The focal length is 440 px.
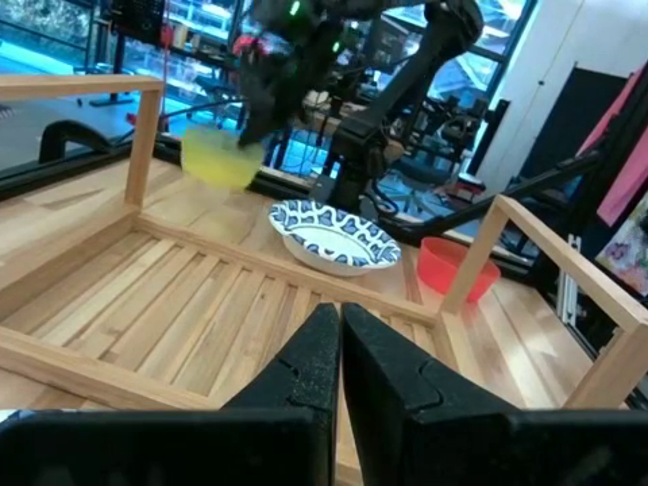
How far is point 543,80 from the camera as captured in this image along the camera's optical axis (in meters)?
5.11

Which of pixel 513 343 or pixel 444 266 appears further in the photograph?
pixel 444 266

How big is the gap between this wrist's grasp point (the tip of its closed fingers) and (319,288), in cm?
39.8

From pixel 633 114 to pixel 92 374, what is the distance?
800mm

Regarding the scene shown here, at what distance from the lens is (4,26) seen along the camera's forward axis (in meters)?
4.44

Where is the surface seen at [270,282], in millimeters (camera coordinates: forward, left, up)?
(493, 61, -45)

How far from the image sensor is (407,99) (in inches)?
28.78

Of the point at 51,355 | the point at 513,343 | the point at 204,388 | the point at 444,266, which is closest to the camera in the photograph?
the point at 51,355

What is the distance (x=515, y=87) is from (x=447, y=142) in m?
3.54

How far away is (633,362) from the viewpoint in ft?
0.79

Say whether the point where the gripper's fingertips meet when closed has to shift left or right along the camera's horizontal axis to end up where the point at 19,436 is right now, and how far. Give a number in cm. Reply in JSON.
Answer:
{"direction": "left", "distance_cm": 2.8}

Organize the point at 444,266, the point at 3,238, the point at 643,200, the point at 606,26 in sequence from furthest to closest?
the point at 606,26
the point at 643,200
the point at 444,266
the point at 3,238

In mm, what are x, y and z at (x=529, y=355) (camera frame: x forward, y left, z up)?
(547, -251, -138)

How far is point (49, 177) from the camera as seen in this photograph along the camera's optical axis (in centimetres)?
52.6

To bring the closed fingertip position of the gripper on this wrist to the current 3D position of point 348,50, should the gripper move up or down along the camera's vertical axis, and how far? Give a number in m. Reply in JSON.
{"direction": "up", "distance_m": 0.281}

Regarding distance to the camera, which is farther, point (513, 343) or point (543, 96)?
point (543, 96)

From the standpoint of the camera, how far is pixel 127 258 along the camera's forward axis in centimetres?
43.5

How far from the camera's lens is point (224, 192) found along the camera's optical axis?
2.354 ft

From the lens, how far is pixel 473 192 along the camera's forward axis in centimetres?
563.9

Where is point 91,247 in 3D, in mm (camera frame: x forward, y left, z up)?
(408, 226, -5)

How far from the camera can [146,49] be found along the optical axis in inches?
176.11

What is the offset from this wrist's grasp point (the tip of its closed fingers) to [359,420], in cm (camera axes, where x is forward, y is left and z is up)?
(-2.6, -0.3, -1.4)

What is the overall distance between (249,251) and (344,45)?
0.30 m

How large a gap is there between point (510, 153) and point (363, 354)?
588.8cm

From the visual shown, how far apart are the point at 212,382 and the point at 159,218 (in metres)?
0.25

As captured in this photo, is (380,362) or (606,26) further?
(606,26)

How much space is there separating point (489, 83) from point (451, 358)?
17.970 feet
